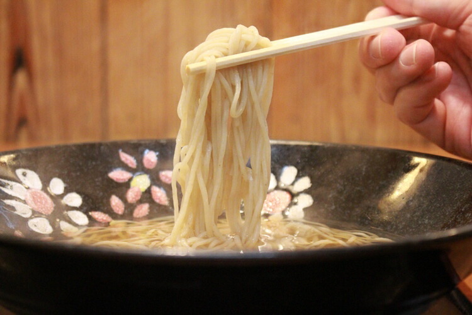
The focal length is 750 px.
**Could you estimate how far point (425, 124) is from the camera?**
49.0 centimeters, roughly.

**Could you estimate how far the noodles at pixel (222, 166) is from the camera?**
41.3 centimeters, roughly.

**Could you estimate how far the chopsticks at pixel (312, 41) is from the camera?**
40.6 centimeters, roughly.

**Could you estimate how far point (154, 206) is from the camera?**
47.5 centimeters, roughly.

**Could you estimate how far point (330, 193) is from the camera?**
47.2 centimeters, roughly.

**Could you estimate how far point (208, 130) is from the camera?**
41.5 centimeters, roughly.

